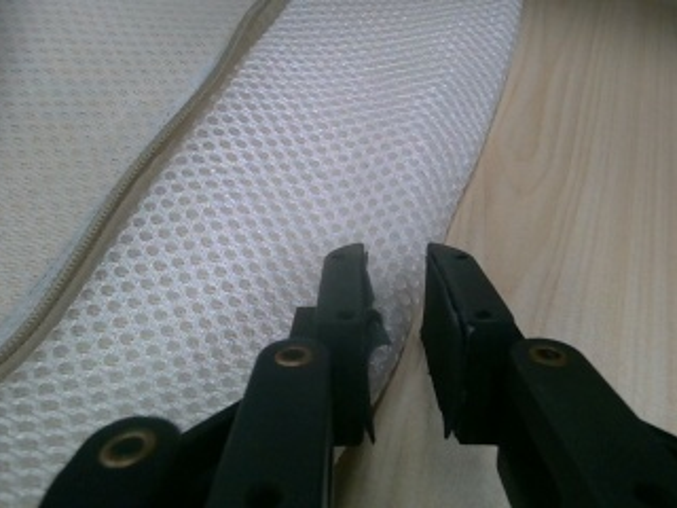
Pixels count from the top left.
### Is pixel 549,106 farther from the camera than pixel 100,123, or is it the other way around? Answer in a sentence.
Pixel 549,106 is deeper.

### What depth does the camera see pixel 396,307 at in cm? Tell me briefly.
Approximately 10.2 cm.

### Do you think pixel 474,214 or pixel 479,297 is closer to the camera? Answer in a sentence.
Pixel 479,297 is nearer.

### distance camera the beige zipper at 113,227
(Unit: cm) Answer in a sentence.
It's 11.6 cm away.

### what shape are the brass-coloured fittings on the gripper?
they're round, like little rings.

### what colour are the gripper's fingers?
black

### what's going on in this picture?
a black two-fingered gripper is reaching towards the edge of a white mesh fabric item with piping or a zip along it, lying on a light wood-look surface.

